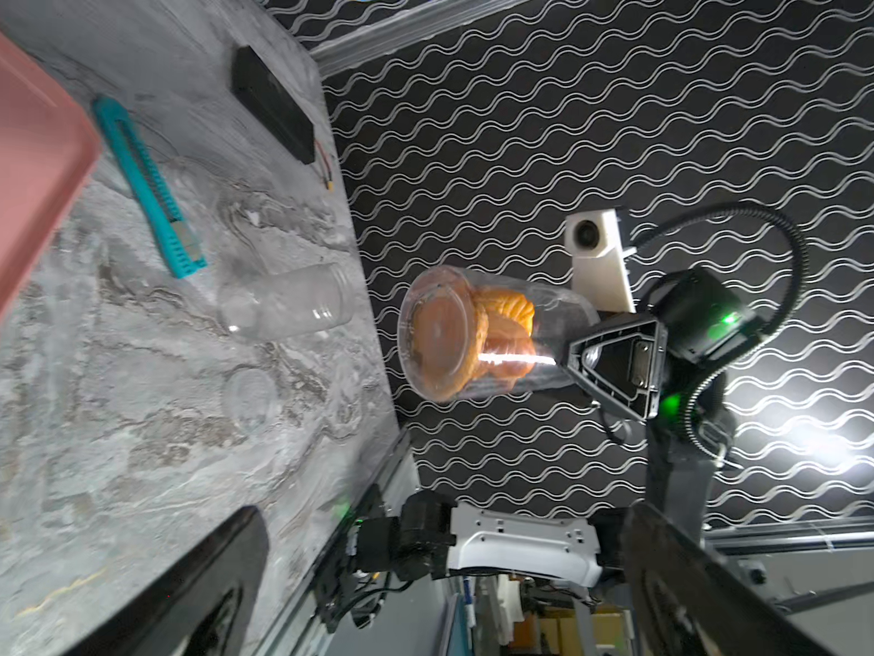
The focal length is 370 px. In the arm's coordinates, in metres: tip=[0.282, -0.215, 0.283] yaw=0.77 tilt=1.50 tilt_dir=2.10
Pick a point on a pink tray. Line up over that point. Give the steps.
Pink tray: at (8, 135)
Where the gripper would land: left of the image
Offset right in the image ≈ -0.104 m (measured parallel to the ground, though from here the point appears right of the landing spot)
Offset up in the image ≈ 0.211 m
Image right, in the arm's axes = (cos(yaw), sin(yaw)) = (cos(0.77), sin(0.77)) = (0.718, 0.696)
Image up, in the arm's axes = (-sin(yaw), cos(yaw)) = (-0.696, 0.718)
Move = offset right · image right + offset up · image up = -0.104 · (0.718, 0.696) + 0.211 · (-0.696, 0.718) = (-0.222, 0.079) m
Goal = tip + move = (0.282, -0.215) + (-0.222, 0.079) = (0.060, -0.136) m
Distance to move = √((-0.222)² + 0.079²) = 0.236 m
Lined up to begin with (within 0.02 m)? 0.236 ≥ 0.02, so no
